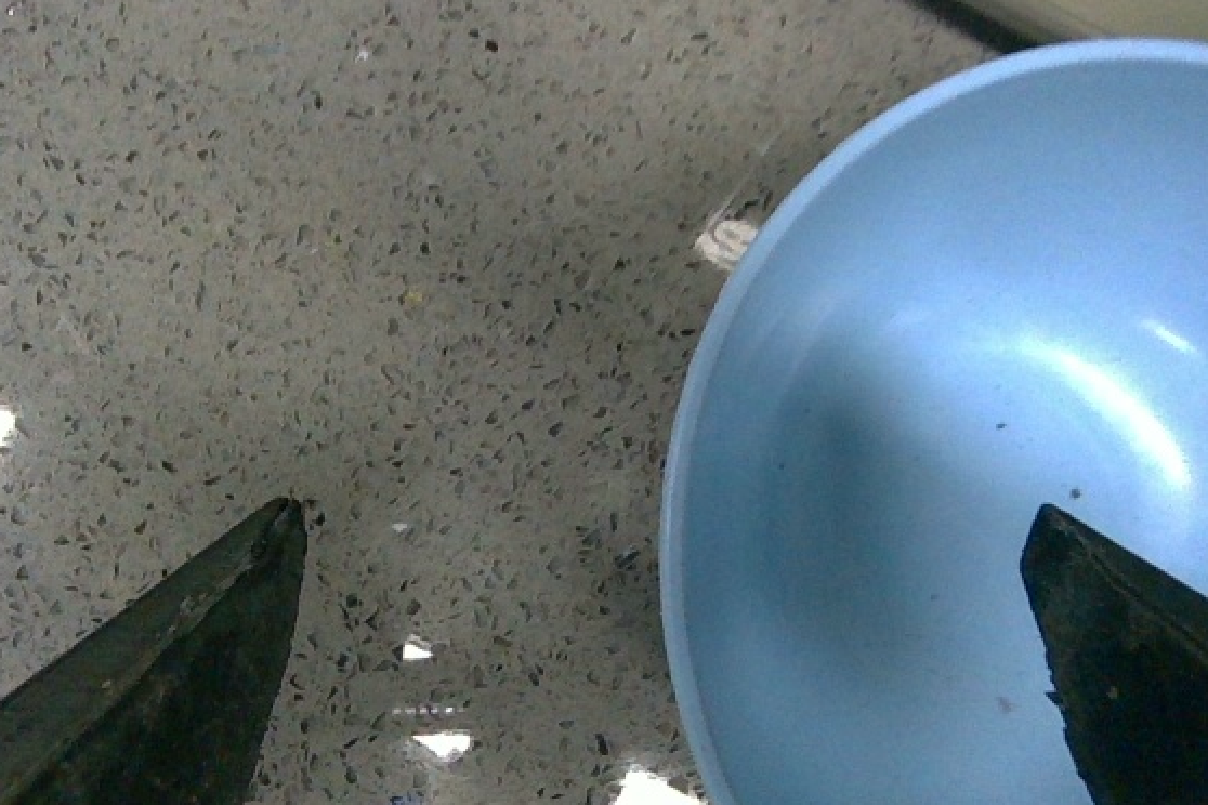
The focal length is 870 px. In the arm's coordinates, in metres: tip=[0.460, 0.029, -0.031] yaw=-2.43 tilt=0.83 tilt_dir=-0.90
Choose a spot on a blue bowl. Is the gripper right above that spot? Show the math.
Blue bowl: at (996, 314)
Where the gripper would land: (662, 532)
Offset right in the picture ≈ 0.068 m
Offset up in the picture ≈ 0.045 m
Picture right, in the arm's axes = (cos(yaw), sin(yaw)) = (cos(-2.43), sin(-2.43)) = (-0.757, -0.653)
Picture up, in the arm's axes = (-sin(yaw), cos(yaw)) = (0.653, -0.757)
Move = offset right * picture right + offset up * picture up = 0.068 * (-0.757, -0.653) + 0.045 * (0.653, -0.757) = (-0.022, -0.078) m
Target = tip + move = (0.460, 0.029) + (-0.022, -0.078) = (0.438, -0.049) m
Distance to move = sqrt((-0.022)^2 + (-0.078)^2) = 0.081 m
Lined up (within 0.02 m)? 0.081 >= 0.02, so no
